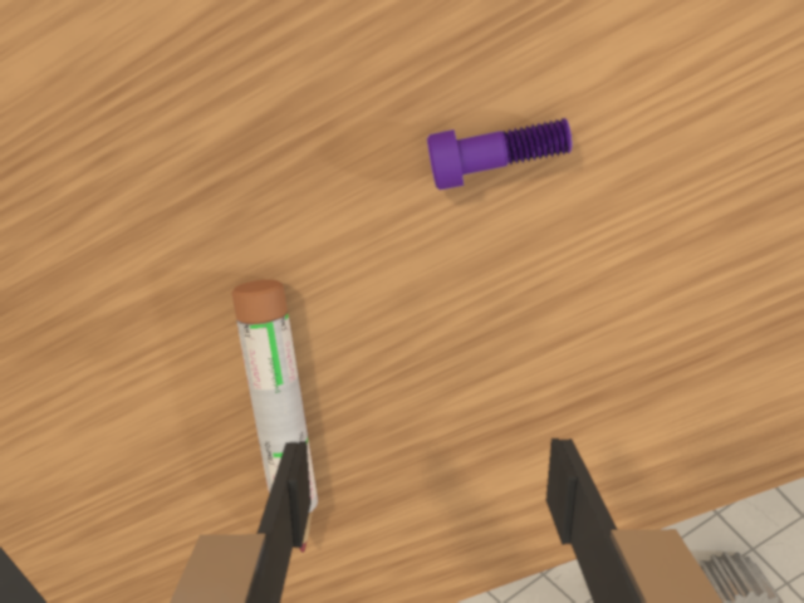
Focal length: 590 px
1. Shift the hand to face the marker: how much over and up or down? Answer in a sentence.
It needs 5.4 cm left and 0.2 cm up.
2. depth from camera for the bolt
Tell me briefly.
About 18.9 cm.
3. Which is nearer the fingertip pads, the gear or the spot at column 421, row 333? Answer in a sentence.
I'd say the spot at column 421, row 333.
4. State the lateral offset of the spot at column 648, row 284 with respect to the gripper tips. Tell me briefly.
About 8.3 cm right, I think.
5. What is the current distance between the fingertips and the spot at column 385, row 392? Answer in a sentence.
That's about 7.3 cm.
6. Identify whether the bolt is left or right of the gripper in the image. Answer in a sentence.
The answer is right.
